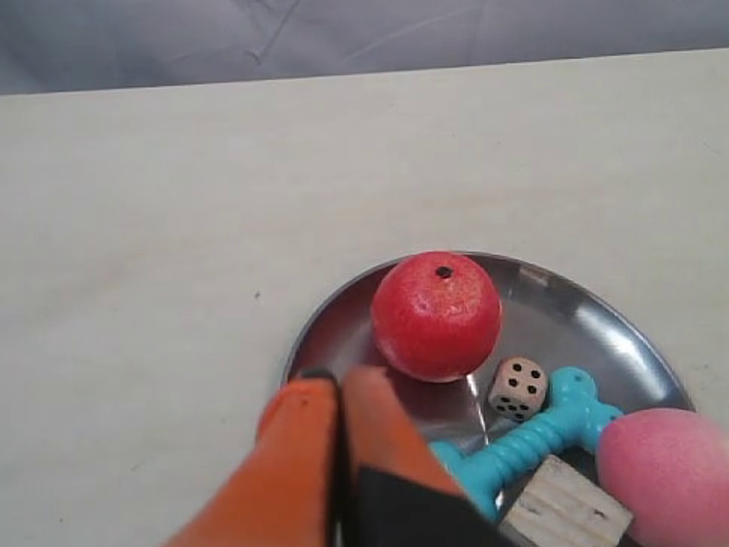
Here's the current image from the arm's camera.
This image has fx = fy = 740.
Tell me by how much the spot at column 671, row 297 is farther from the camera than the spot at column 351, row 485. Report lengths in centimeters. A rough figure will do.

48

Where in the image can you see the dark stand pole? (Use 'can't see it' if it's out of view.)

can't see it

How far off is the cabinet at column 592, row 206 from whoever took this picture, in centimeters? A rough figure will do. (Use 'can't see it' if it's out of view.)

can't see it

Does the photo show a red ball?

yes

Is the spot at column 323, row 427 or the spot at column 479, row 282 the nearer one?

spot at column 323, row 427

